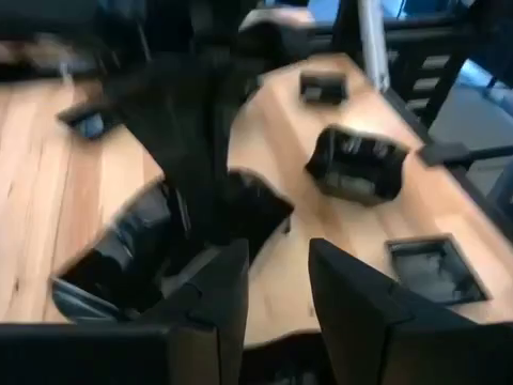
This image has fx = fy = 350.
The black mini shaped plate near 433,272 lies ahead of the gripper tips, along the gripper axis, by 151mm.
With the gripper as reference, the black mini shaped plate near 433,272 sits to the right.
